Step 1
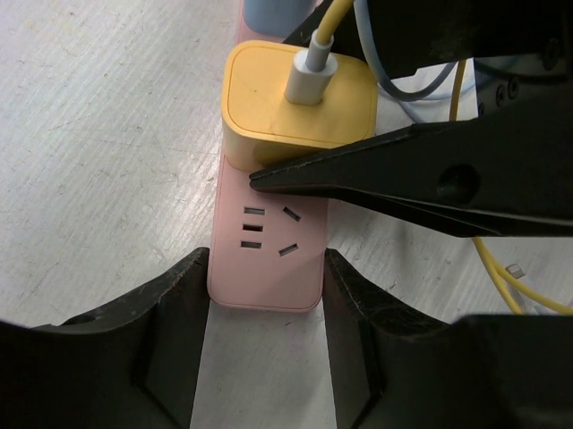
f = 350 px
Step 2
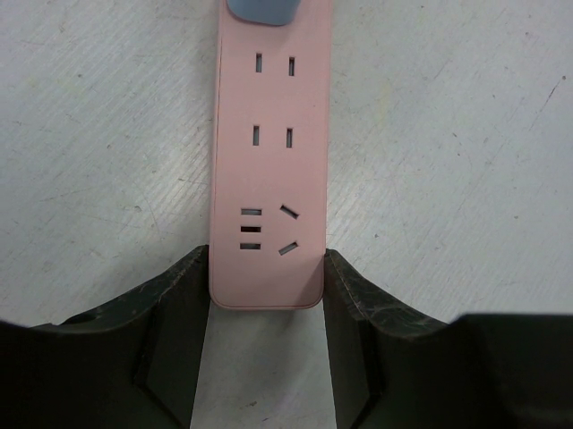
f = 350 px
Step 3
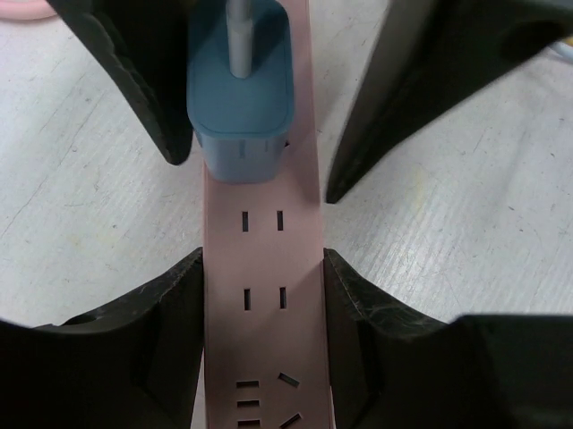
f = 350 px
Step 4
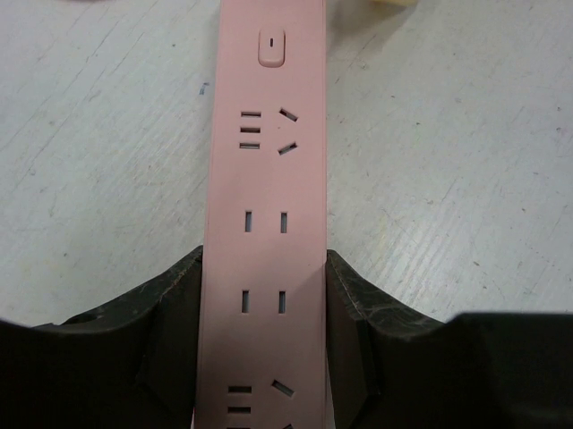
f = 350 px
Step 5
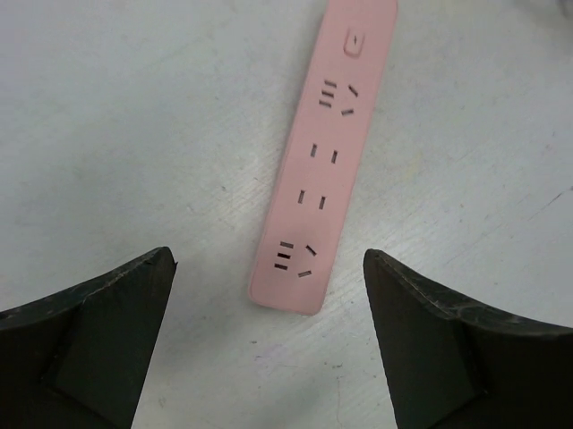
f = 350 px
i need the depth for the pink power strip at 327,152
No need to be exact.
21cm

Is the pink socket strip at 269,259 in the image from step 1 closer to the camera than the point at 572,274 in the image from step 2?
yes

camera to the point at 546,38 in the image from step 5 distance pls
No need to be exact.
25cm

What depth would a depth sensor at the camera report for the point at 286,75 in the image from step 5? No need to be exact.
23cm

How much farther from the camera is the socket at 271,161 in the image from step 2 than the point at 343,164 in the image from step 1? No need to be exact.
4cm

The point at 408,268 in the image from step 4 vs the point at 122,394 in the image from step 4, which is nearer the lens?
the point at 122,394 in the image from step 4

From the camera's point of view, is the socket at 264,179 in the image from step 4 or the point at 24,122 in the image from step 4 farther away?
the point at 24,122 in the image from step 4

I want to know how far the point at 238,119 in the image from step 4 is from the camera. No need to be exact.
14cm

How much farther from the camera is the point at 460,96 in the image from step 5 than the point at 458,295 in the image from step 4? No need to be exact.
9cm

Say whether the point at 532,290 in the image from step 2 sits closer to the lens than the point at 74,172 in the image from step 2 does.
no

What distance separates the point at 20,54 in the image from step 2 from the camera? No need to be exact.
14cm

